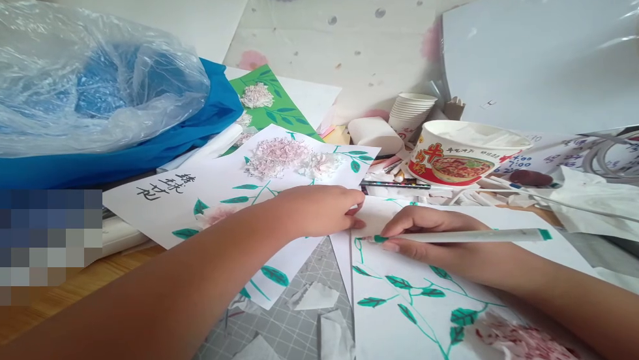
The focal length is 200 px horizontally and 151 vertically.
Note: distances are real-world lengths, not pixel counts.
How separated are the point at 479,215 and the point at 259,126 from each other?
1.257 ft

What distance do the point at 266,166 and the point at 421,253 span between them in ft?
0.701

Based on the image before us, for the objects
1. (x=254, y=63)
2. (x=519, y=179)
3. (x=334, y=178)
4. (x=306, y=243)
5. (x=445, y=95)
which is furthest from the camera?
(x=254, y=63)

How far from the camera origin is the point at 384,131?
40.5cm

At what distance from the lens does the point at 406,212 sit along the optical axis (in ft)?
0.559

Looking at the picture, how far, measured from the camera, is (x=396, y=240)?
0.170m

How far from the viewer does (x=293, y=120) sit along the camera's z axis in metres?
0.397

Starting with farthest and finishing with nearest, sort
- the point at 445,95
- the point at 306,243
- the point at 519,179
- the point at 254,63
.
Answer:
the point at 254,63, the point at 445,95, the point at 519,179, the point at 306,243

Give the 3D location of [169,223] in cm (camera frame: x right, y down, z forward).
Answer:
(-14.7, 5.6, 18.4)

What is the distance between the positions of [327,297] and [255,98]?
0.441m

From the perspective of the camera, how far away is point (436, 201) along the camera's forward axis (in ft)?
0.937

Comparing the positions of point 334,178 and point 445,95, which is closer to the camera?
point 334,178

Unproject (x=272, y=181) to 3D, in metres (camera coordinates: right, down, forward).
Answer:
(-0.065, 0.002, 0.275)

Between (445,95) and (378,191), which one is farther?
(445,95)

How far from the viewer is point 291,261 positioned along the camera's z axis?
0.181 m

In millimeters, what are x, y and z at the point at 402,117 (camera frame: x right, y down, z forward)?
(161, -162, 428)

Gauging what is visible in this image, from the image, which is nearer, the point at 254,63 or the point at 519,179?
the point at 519,179

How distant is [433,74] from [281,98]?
0.287 meters

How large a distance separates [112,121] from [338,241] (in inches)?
12.30

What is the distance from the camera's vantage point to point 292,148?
319mm

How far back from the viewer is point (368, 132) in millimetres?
399

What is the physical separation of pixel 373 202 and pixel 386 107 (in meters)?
0.342

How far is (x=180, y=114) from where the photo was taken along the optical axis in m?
0.264
